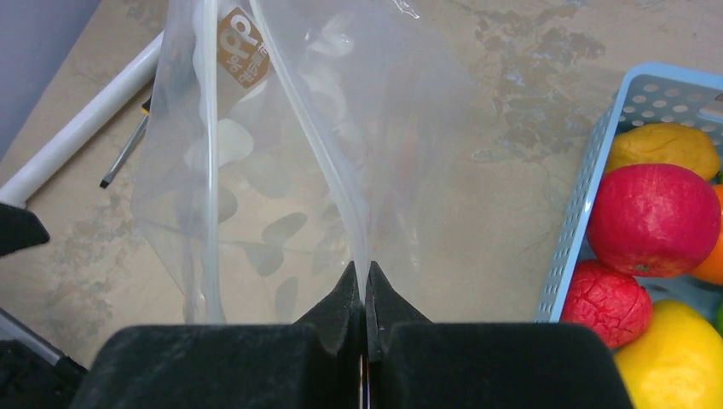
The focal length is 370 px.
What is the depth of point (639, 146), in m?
0.283
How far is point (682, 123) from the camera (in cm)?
29.7
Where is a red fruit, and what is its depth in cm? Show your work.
Location: (654, 226)
Endpoints: (648, 276), (659, 164)
Size in the image = √((659 − 648)² + (276 − 164)²) = 113 px
Real size ≈ 7.6 cm
Distance from the camera = focal length × real size ÷ size in the image = 370 × 7.6 ÷ 113 = 24.9 cm
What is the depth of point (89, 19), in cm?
49.6
